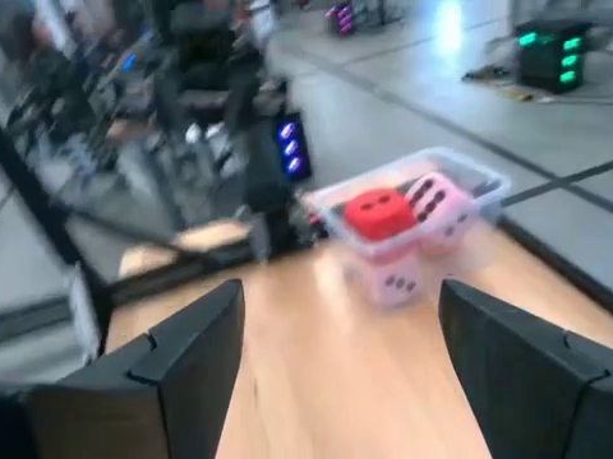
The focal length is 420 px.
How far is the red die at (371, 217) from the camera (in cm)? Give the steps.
Physical span ≈ 8.2 cm
Endpoints: (352, 226), (406, 201)
Apparent span = sqrt((406 - 352)^2 + (226 - 201)^2) = 60 px
Distance = focal length * physical span / apparent span = 420 * 8.2 / 60 = 57.4 cm
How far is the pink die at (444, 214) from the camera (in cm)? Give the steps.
Physical span ≈ 11.7 cm
Endpoints: (432, 172), (455, 247)
Apparent span = sqrt((455 - 432)^2 + (247 - 172)^2) = 78 px
Distance = focal length * physical span / apparent span = 420 * 11.7 / 78 = 63.0 cm
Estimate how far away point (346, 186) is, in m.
0.688
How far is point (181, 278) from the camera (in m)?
0.784
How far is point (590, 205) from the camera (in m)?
2.072
